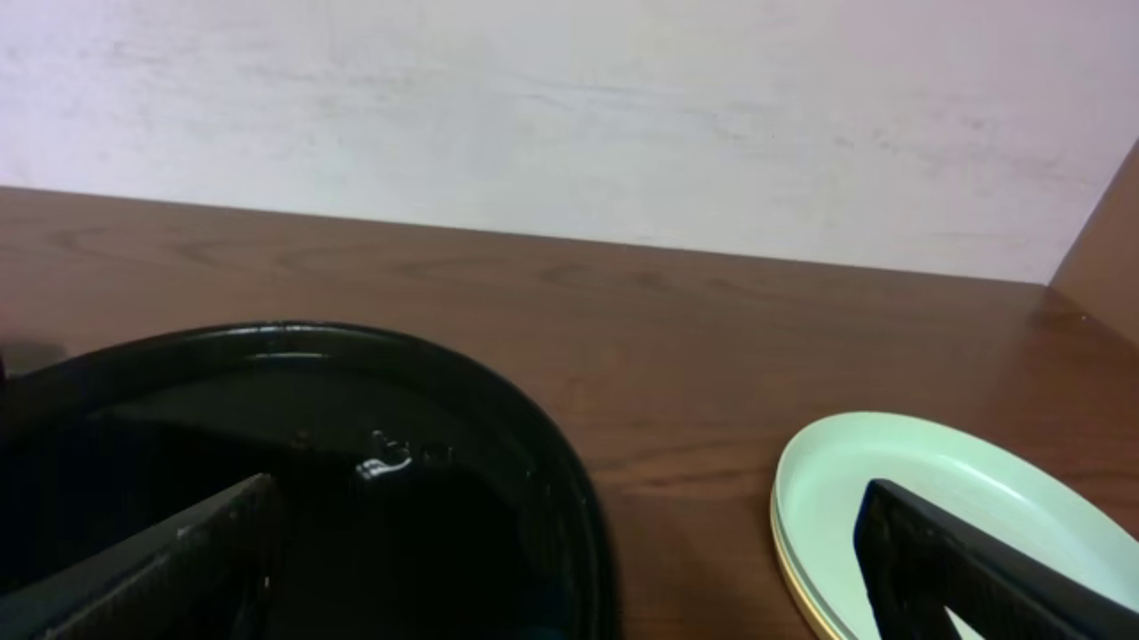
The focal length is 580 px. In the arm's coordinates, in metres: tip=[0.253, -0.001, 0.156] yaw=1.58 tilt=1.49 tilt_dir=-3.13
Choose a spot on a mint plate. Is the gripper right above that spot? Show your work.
Mint plate: at (890, 457)
Where the gripper would land: below the picture
Error right in the picture ≈ 0.201 m
Error up in the picture ≈ 0.195 m
Picture right, in the arm's axes = (cos(yaw), sin(yaw)) = (cos(1.58), sin(1.58)) = (-0.009, 1.000)
Picture up, in the arm's axes = (-sin(yaw), cos(yaw)) = (-1.000, -0.009)
Move = error right · picture right + error up · picture up = 0.201 · (-0.009, 1.000) + 0.195 · (-1.000, -0.009) = (-0.197, 0.199) m
Goal = tip + move = (0.253, -0.001) + (-0.197, 0.199) = (0.056, 0.198) m
Length of the move = √((-0.197)² + 0.199²) = 0.280 m
Lined up (within 0.02 m)? 0.280 ≥ 0.02, so no
